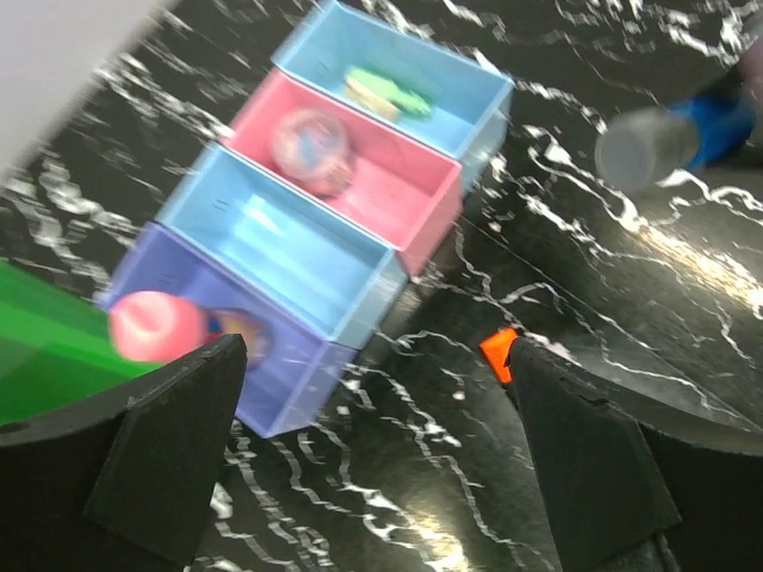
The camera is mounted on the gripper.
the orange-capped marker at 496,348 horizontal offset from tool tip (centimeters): right by 8.3
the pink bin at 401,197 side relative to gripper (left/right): right
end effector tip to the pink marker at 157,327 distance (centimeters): 17.1
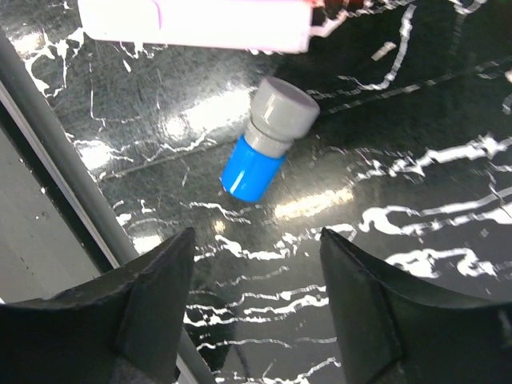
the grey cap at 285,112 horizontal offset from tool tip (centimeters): right by 1.4
